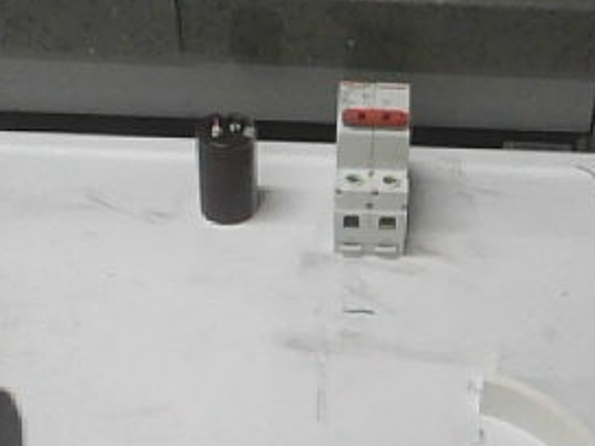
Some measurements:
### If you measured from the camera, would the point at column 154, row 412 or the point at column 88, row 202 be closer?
point at column 154, row 412

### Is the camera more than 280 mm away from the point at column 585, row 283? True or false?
true

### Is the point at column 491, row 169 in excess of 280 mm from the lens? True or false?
true

